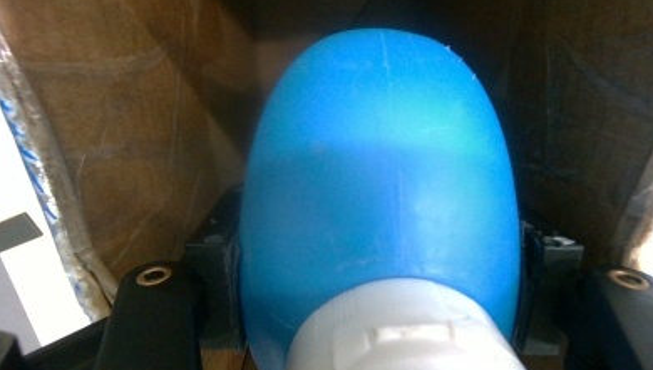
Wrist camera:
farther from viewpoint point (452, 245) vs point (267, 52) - Point (267, 52)
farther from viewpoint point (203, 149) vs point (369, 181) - Point (203, 149)
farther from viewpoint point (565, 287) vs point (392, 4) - Point (392, 4)
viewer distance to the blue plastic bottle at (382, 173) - 2.7 in
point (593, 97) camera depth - 2.8 in
